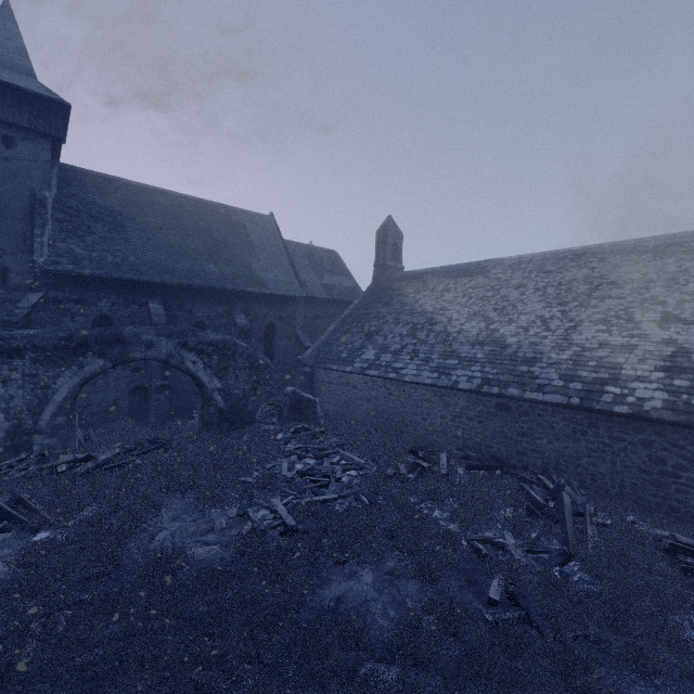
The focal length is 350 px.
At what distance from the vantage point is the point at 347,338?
68.6ft

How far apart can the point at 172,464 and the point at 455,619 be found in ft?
30.6

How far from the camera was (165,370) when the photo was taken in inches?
661

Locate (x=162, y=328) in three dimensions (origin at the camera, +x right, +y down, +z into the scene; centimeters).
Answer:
(-744, -76, 1396)

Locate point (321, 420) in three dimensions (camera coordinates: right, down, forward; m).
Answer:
(-1.21, 3.47, 16.44)

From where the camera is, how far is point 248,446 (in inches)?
562

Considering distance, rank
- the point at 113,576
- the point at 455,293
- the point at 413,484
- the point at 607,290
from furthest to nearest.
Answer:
the point at 455,293 > the point at 607,290 > the point at 413,484 > the point at 113,576

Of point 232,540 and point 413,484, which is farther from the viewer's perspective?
point 413,484

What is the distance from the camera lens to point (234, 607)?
5742 millimetres

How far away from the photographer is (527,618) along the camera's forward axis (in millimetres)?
5789

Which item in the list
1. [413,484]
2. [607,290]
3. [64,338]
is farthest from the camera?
[607,290]

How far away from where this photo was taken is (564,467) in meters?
10.9

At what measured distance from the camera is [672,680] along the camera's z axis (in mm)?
4801

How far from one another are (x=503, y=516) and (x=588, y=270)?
1152cm

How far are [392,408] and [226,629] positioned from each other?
11779 millimetres

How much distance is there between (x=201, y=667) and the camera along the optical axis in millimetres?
4883

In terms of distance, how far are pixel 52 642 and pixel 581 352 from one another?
1451 centimetres

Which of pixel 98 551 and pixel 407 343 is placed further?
pixel 407 343

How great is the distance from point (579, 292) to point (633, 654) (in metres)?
12.3

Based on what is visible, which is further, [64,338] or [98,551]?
[64,338]

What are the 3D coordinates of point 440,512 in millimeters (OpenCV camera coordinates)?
(2551, 4498, 9438)

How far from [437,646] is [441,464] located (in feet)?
21.7

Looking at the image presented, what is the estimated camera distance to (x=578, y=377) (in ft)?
36.4
